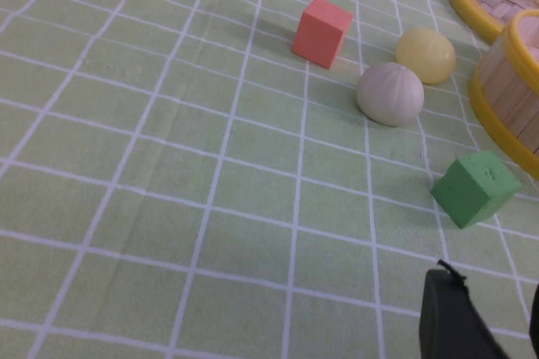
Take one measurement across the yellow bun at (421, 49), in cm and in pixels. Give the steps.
Actual size: about 5.4 cm
Endpoints: (403, 34), (450, 73)
Apparent size = sqrt((450 - 403)^2 + (73 - 34)^2) = 61 px
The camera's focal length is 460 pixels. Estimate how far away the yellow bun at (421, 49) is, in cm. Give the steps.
Distance = focal length * actual size / apparent size = 460 * 5.4 / 61 = 40.7 cm
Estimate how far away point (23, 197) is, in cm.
21.3
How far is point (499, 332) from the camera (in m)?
0.251
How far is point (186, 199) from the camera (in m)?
0.242
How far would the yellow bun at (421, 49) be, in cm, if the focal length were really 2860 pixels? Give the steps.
Distance = focal length * actual size / apparent size = 2860 * 5.4 / 61 = 253.2 cm
